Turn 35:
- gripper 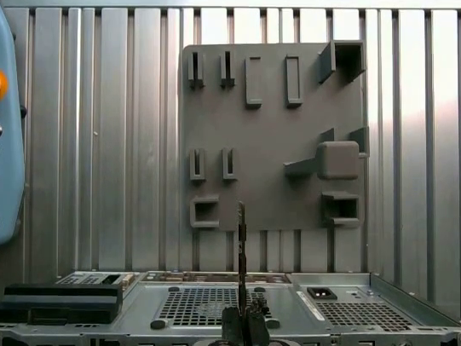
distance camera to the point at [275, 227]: 391 millimetres.
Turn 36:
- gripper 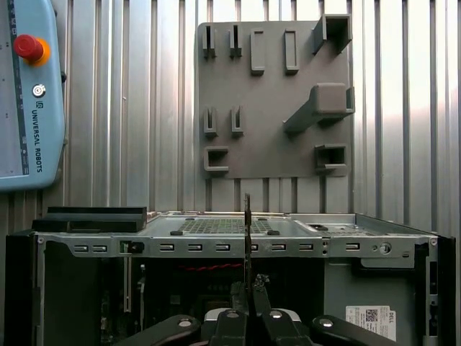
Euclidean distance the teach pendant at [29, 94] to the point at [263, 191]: 327 millimetres.
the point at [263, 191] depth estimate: 396 millimetres.
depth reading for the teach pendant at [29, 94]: 357 millimetres.
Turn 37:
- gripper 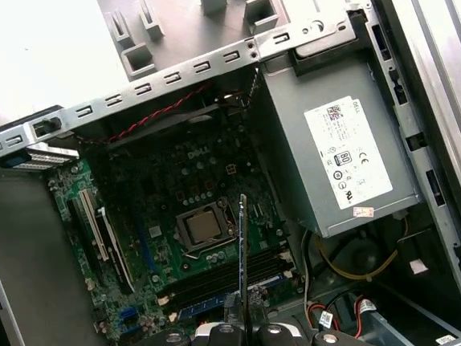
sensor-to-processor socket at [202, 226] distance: 370 millimetres.
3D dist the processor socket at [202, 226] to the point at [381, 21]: 261 millimetres.
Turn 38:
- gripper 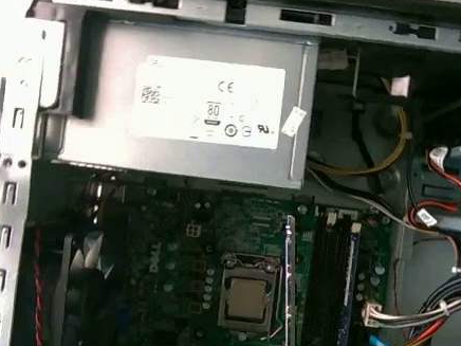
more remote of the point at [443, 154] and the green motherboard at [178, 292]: The green motherboard at [178, 292].
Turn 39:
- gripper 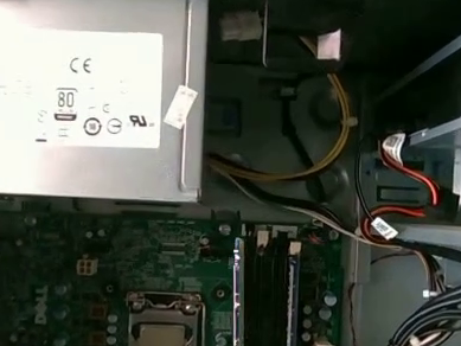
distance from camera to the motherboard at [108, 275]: 308 millimetres.
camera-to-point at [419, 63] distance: 278 millimetres.
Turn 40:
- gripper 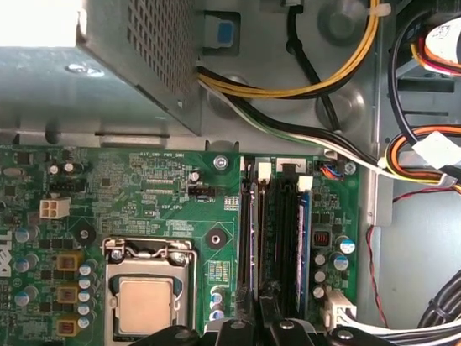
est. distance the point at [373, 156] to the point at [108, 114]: 149 millimetres.
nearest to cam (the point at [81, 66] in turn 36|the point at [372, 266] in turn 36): The point at [372, 266] in turn 36.
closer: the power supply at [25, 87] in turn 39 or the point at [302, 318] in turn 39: The power supply at [25, 87] in turn 39.
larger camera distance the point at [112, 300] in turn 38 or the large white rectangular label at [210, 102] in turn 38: The point at [112, 300] in turn 38.
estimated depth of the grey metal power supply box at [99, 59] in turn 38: 232 millimetres.
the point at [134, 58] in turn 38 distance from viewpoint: 231 millimetres.
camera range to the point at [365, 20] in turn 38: 211 millimetres.
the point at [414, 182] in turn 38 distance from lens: 355 millimetres.
